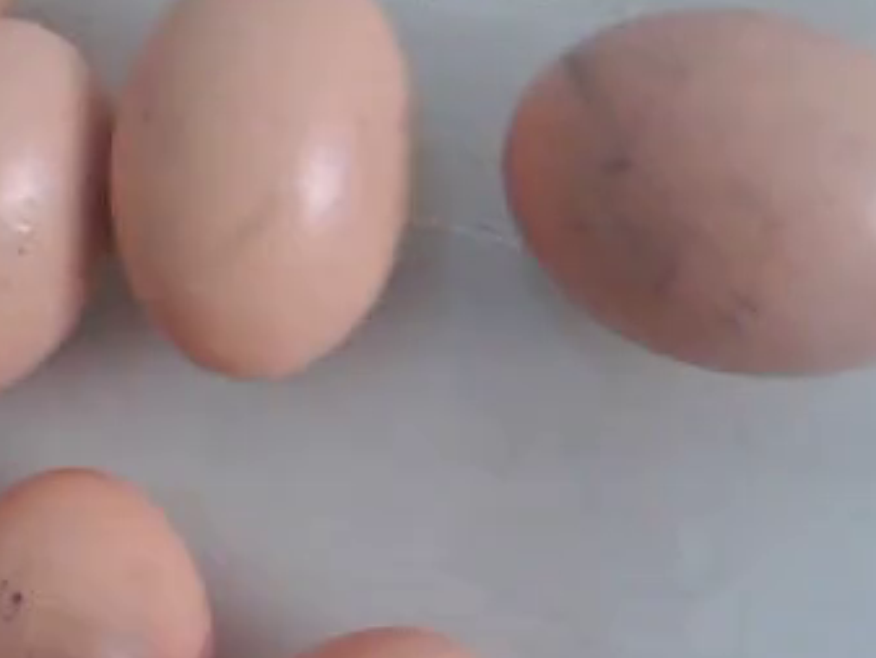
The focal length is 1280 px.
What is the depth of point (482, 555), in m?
0.20
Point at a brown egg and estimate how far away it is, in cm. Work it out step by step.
Location: (739, 188)
Opposite edges: (747, 11), (747, 373)
Apparent size = 373 - 11 = 362 px
True size ~ 4.3 cm
Distance from the camera = focal length * true size / apparent size = 1280 * 4.3 / 362 = 15.2 cm
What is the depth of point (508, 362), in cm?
19.8
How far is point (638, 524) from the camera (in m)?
0.19
